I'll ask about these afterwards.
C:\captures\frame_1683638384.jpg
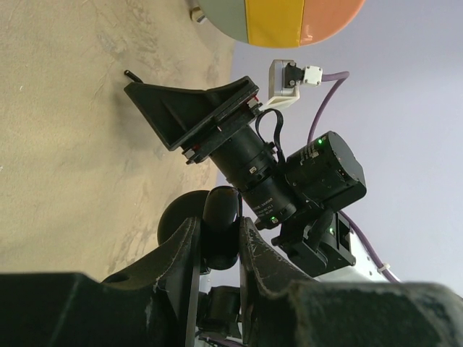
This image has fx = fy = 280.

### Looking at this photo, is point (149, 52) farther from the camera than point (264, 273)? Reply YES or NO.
YES

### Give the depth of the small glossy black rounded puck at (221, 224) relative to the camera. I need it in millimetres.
137 mm

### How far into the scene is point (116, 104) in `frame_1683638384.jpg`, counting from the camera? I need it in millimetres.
301 mm

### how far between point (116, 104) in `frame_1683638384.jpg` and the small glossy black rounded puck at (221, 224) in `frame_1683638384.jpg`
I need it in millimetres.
227 mm

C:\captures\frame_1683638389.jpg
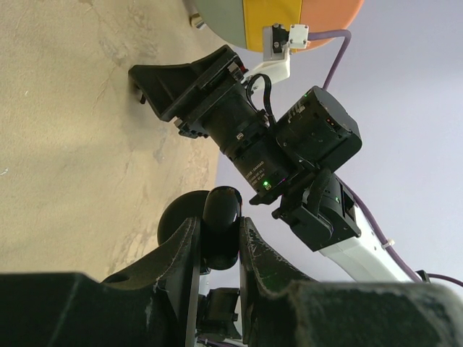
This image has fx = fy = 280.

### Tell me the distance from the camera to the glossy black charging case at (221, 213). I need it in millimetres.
136 mm

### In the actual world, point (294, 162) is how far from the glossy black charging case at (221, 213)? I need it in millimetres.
159 mm

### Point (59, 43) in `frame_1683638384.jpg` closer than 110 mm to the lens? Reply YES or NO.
NO

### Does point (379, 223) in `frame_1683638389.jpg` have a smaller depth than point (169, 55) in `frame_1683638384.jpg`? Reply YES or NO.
NO

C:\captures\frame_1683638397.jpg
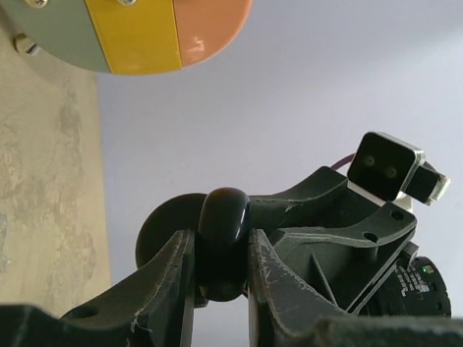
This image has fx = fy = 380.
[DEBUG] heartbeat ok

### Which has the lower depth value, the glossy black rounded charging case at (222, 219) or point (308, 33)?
the glossy black rounded charging case at (222, 219)

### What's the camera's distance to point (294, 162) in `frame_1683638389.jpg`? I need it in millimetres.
278 mm

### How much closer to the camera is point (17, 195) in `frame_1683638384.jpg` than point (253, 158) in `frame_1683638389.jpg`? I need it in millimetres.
81 mm

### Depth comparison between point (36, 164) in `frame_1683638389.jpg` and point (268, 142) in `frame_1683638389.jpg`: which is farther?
point (268, 142) in `frame_1683638389.jpg`

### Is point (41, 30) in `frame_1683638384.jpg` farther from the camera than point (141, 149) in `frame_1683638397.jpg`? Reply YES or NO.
NO

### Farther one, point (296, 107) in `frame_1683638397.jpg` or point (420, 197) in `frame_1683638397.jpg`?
point (296, 107) in `frame_1683638397.jpg`

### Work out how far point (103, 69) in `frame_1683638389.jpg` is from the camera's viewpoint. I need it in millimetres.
276 mm

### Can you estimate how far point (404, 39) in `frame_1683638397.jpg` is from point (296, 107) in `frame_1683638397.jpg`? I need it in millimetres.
268 mm

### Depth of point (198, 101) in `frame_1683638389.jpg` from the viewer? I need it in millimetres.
295 mm

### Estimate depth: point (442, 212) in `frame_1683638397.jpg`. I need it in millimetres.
768 mm

